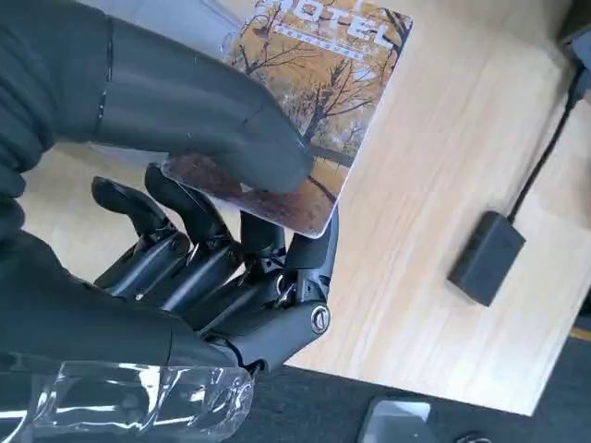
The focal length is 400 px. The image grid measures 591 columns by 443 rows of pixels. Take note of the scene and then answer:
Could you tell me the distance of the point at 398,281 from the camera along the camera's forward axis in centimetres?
30.9

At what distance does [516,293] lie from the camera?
1.274 feet

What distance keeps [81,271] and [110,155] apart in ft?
0.211

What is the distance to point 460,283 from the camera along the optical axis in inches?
12.88

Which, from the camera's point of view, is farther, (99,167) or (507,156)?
(507,156)

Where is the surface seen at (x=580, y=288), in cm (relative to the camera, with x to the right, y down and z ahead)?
(31.9, 7.5, 44.1)

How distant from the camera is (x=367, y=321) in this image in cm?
30.1

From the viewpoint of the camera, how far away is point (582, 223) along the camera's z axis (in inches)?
16.42

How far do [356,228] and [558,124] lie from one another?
23.4 centimetres

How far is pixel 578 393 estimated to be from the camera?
2143mm

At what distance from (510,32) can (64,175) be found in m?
0.327

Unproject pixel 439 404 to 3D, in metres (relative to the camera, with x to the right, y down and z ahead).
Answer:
(0.580, 0.741, 1.597)

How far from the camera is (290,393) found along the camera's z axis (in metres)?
1.241

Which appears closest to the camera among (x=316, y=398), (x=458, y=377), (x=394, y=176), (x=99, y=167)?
(x=99, y=167)

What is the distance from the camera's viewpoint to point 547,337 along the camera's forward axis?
430 mm

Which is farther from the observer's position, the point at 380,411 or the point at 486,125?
the point at 380,411

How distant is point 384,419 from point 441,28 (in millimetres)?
1418
